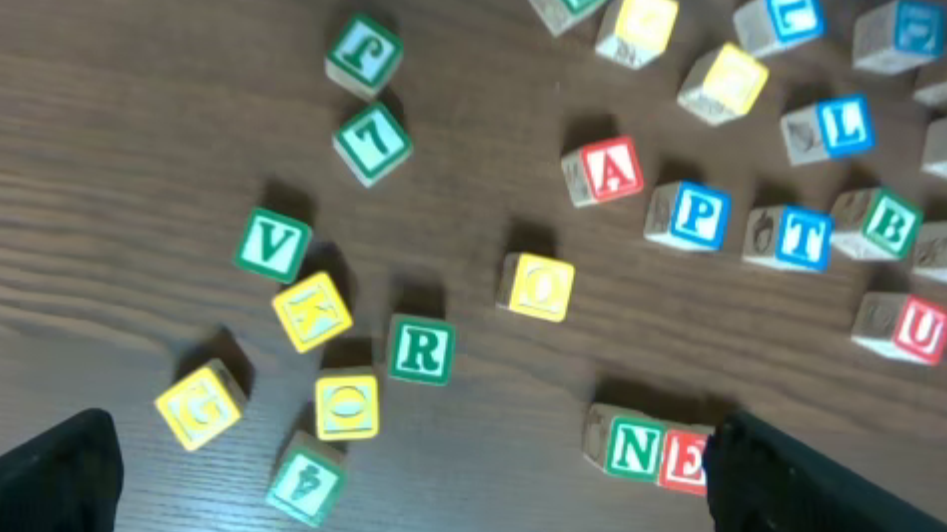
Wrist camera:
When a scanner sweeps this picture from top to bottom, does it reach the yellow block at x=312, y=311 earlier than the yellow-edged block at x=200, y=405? yes
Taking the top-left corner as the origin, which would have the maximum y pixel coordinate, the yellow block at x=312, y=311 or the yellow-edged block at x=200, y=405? the yellow-edged block
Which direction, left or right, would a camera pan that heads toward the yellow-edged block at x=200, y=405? left
